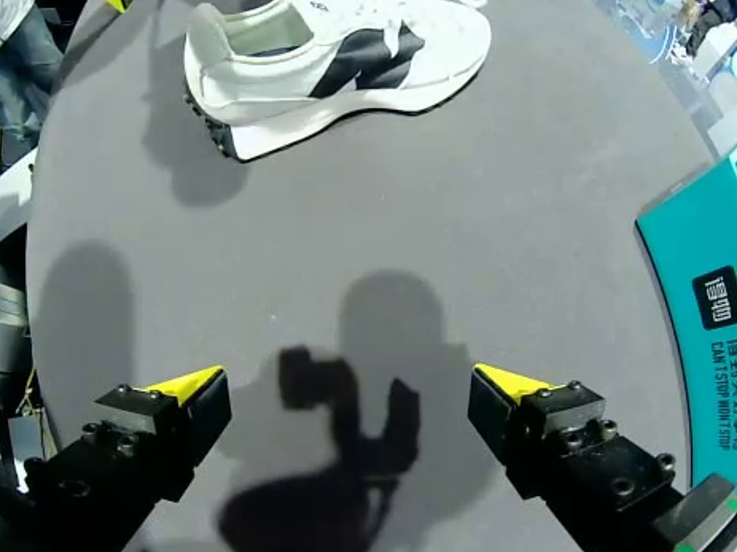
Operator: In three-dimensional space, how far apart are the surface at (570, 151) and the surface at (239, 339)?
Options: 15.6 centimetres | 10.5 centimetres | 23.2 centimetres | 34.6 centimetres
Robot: 34.6 centimetres
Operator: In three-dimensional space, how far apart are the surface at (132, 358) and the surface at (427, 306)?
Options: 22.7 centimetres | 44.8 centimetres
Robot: 22.7 centimetres
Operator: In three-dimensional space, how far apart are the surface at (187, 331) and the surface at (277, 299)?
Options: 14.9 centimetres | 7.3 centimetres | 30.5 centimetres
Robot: 7.3 centimetres
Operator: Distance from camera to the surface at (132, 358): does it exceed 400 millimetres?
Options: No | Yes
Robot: No
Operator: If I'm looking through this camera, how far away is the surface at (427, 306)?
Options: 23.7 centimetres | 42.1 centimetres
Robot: 23.7 centimetres
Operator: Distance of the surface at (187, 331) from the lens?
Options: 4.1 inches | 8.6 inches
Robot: 8.6 inches
